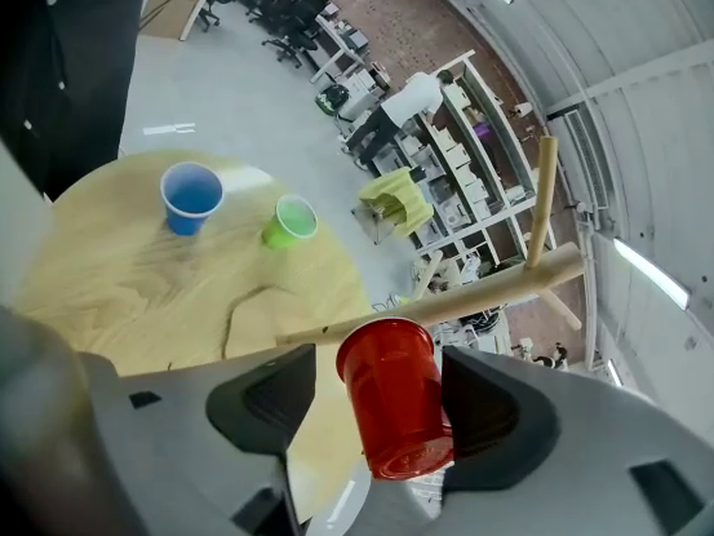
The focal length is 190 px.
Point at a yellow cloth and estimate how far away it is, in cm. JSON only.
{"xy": [407, 202], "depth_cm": 159.7}
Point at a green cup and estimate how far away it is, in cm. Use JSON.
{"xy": [297, 217], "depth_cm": 31.5}
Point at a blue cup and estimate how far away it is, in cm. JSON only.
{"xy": [205, 190], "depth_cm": 20.1}
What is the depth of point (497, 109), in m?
1.846
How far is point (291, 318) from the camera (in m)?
0.287
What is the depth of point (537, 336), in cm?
358.1
